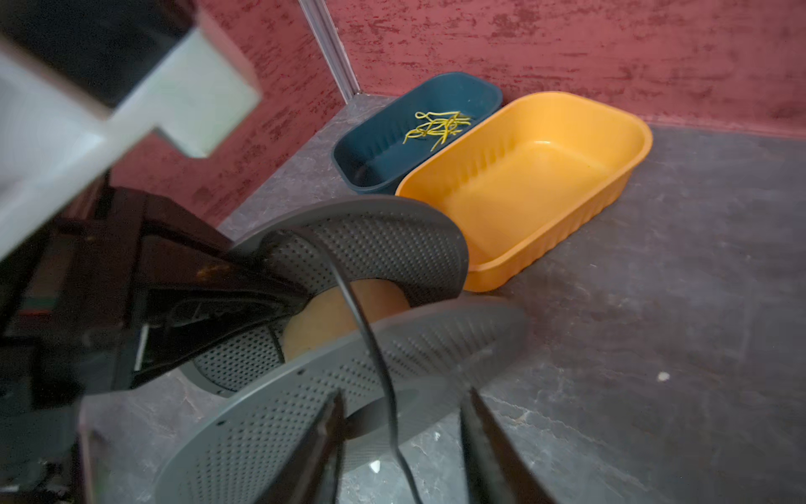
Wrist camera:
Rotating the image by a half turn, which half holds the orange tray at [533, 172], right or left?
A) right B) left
B) left

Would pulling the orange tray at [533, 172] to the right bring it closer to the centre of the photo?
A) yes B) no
B) no

